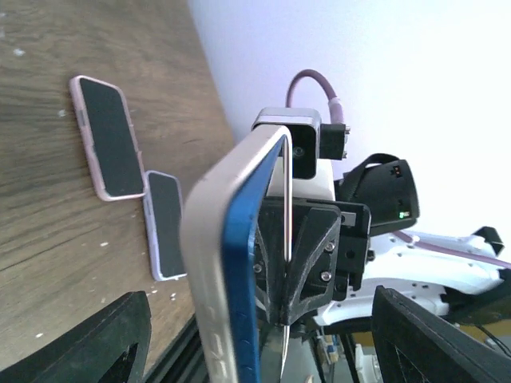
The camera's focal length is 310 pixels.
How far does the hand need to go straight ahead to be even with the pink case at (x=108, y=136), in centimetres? 30.2 cm
